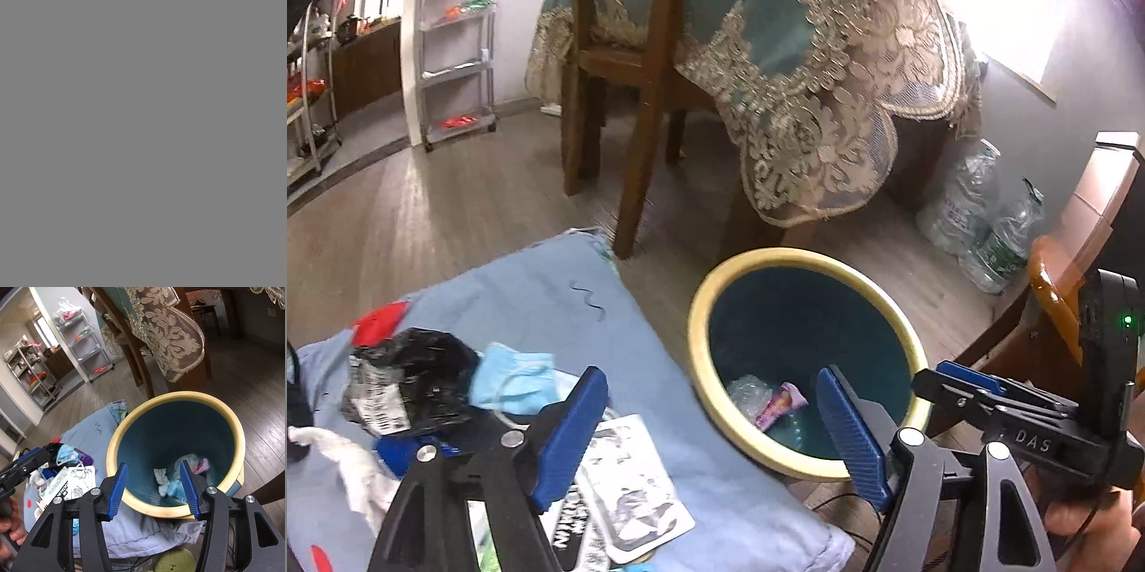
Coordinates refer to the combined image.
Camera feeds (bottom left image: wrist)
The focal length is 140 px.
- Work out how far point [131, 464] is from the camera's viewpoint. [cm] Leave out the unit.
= 31.3
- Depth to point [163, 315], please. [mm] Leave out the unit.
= 180
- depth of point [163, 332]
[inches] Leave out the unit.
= 8.3
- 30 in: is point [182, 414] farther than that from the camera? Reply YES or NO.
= NO
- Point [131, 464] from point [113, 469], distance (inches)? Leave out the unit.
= 3.0
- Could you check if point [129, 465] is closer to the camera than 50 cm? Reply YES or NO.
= YES
